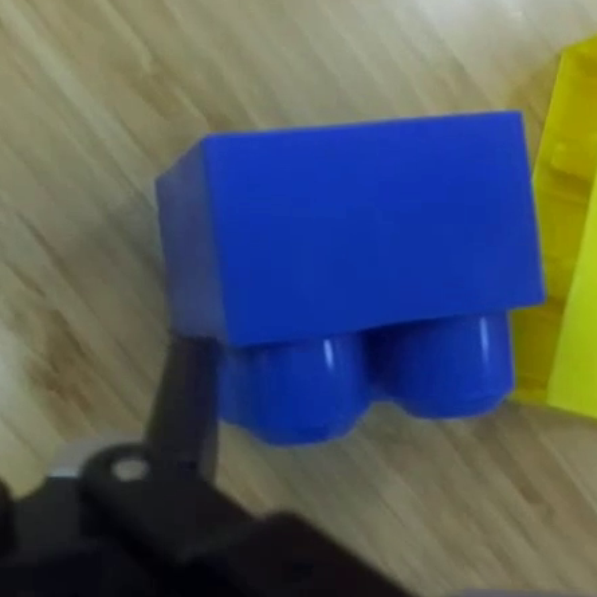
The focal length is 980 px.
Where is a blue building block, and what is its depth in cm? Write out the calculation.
Position in the image: (346, 231)
Endpoints: (336, 127), (369, 403)
Apparent span = √((369 − 336)² + (403 − 127)²) = 278 px
True span ≈ 5.3 cm
Distance from the camera = focal length × true span ÷ apparent span = 980 × 5.3 ÷ 278 = 18.7 cm
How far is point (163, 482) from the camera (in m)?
0.113
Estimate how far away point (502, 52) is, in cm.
25.5
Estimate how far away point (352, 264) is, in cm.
17.2
